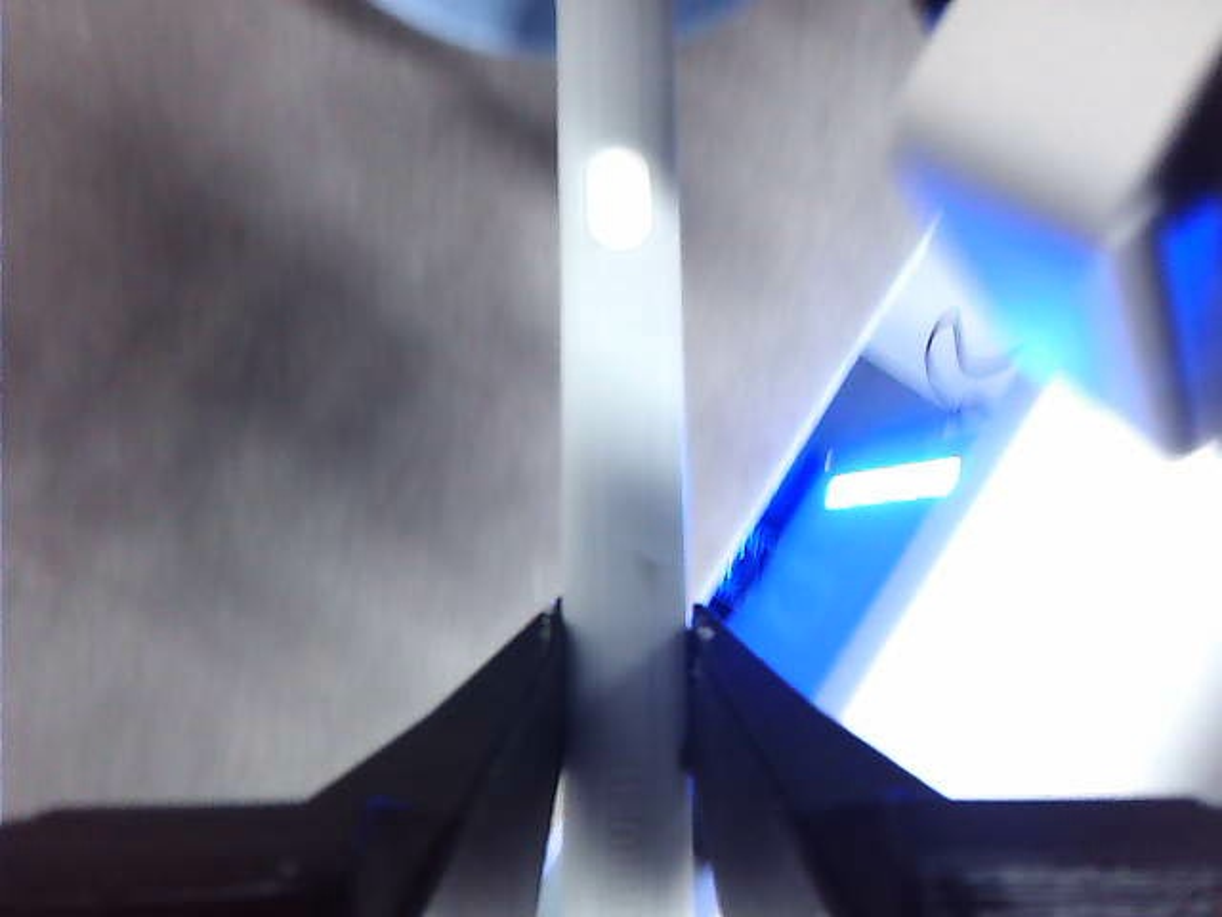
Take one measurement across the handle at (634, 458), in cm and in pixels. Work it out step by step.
Real span ≈ 1.6 cm
Opposite edges: (565, 458), (685, 458)
Span in the image = 685 − 565 = 120 px
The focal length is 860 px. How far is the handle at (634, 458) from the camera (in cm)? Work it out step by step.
Distance from the camera = focal length × real span / span in the image = 860 × 1.6 / 120 = 11.5 cm
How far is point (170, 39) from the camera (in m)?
0.22
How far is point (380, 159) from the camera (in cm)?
22.9
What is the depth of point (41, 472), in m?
0.22
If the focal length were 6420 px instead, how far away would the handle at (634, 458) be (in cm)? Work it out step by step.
Distance from the camera = focal length × real span / span in the image = 6420 × 1.6 / 120 = 85.6 cm
